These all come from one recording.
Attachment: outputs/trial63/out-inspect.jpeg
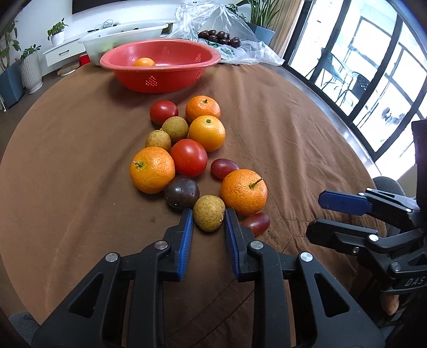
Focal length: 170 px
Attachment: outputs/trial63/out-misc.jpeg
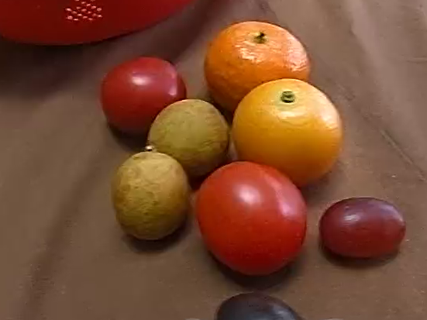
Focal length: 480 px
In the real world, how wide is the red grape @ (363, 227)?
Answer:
2.8 cm
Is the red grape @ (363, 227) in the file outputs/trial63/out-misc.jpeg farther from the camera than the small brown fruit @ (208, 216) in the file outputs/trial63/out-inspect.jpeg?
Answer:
Yes
